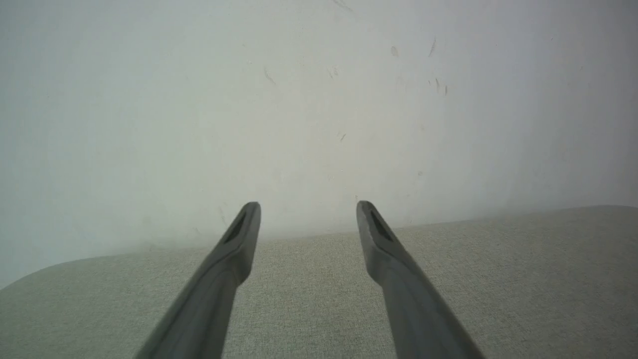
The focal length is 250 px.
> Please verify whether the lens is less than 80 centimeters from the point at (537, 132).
yes
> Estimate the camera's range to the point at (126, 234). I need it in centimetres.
46.9 centimeters
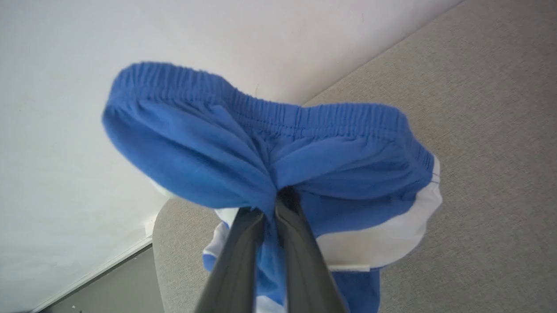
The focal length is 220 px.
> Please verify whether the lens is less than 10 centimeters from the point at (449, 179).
no
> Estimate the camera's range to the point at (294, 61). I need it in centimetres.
38.8 centimeters
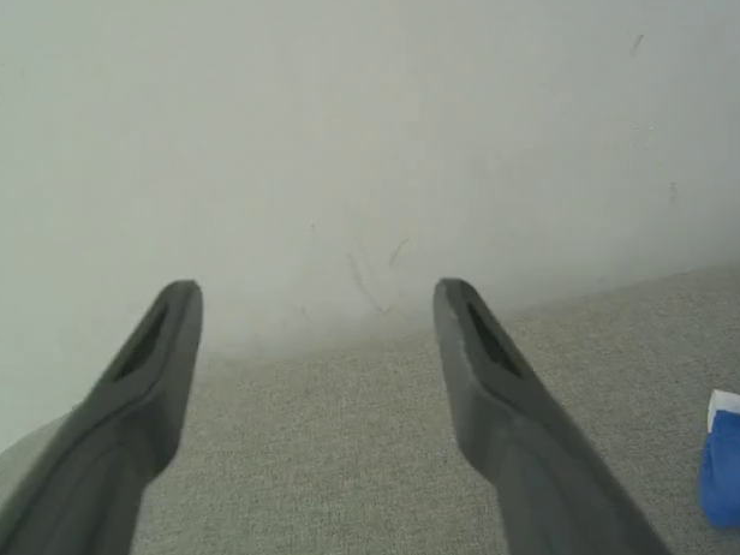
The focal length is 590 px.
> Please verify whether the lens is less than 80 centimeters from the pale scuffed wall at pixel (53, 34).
yes
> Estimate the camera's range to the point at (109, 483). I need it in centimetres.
6.9 centimeters
